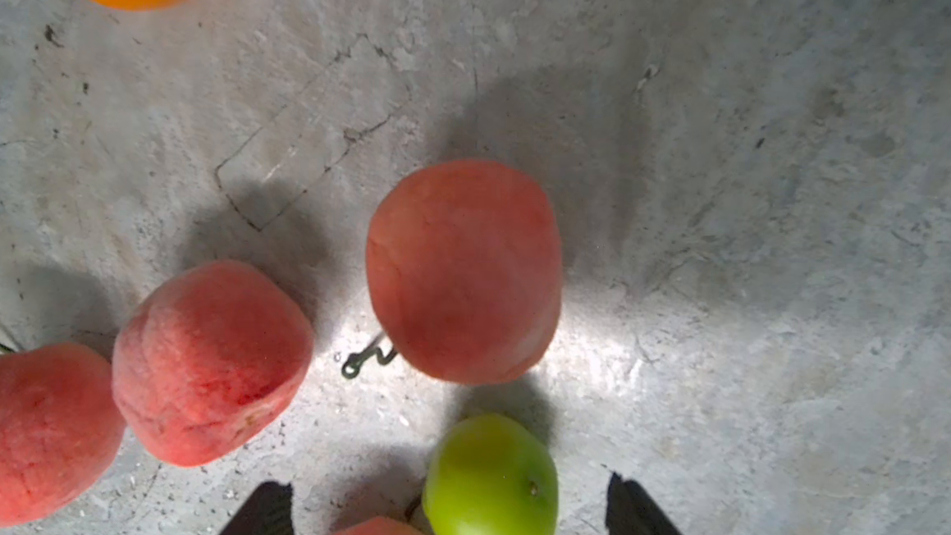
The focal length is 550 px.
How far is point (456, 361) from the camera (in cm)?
10.1
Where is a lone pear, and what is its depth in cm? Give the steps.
Pixel: (490, 496)
Edges: (429, 463), (556, 527)
Apparent size = √((556 − 429)² + (527 − 463)²) = 142 px
True size ≈ 3.1 cm
Depth = focal length × true size / apparent size = 550 × 3.1 / 142 = 12.0 cm
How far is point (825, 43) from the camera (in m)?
0.113
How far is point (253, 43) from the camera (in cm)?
13.3
